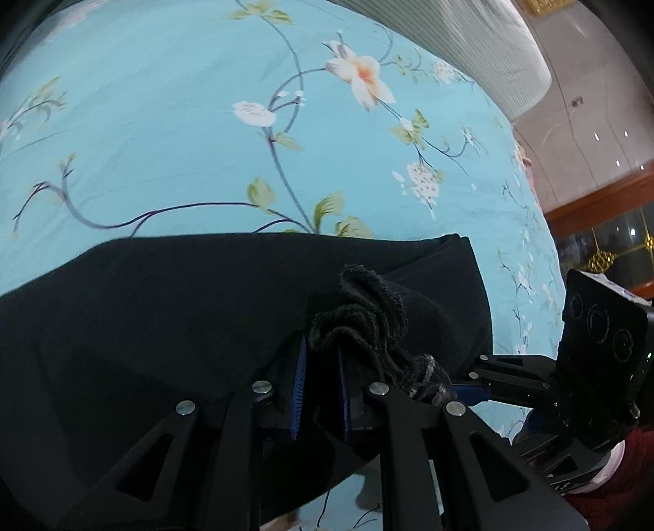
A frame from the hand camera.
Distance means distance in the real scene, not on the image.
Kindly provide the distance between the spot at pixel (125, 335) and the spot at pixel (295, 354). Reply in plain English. I get 0.079m.
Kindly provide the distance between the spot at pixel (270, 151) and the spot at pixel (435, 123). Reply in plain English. I get 0.276m.
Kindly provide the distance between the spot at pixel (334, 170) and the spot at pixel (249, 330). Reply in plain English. I get 0.145m.
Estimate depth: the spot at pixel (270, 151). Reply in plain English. Around 0.172m.
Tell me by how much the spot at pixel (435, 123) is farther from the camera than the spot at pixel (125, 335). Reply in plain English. By about 0.216m.
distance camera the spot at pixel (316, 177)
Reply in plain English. Around 0.185m.
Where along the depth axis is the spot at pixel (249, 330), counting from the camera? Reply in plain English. It's 0.112m away.
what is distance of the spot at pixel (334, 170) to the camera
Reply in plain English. That's 0.195m.
